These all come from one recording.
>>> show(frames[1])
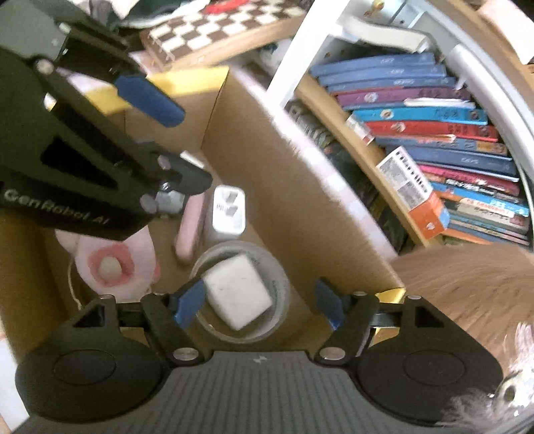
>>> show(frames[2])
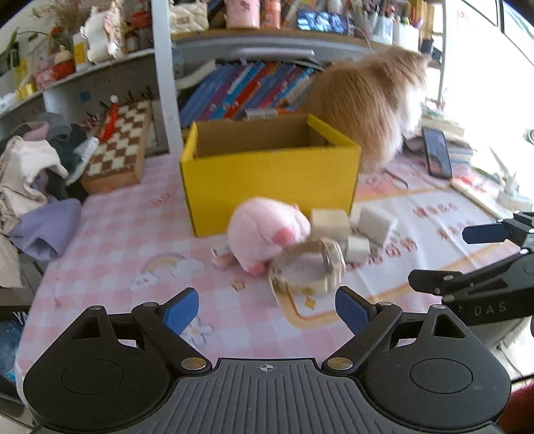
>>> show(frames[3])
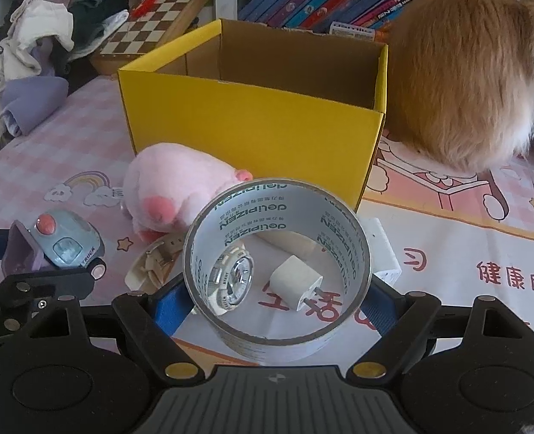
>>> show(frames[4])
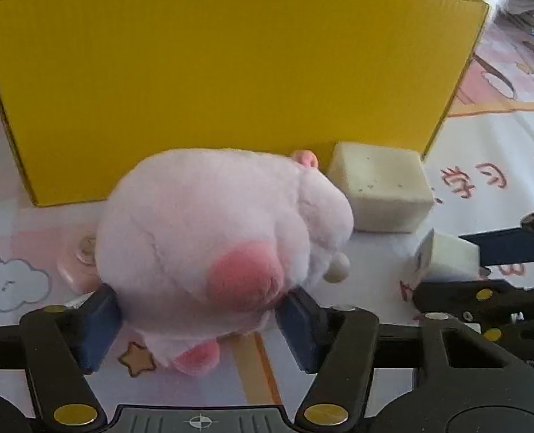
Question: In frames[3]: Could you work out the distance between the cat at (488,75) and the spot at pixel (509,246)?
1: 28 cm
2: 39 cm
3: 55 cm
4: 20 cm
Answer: 4

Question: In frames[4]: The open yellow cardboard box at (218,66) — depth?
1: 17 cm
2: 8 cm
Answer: 1

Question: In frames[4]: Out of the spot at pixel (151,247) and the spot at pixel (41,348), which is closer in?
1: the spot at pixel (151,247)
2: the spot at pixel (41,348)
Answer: 2

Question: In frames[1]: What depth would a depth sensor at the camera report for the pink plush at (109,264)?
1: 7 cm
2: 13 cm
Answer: 2

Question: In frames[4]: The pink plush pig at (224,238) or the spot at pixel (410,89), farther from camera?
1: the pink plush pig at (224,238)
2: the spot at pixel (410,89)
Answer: 2

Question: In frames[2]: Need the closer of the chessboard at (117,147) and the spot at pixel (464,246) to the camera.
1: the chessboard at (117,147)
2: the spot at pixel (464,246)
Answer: 2

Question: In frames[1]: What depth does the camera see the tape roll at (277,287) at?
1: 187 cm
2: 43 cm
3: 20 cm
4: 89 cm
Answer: 3

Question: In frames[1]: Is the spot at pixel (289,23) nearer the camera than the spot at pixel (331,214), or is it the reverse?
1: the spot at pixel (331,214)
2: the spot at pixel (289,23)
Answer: 1

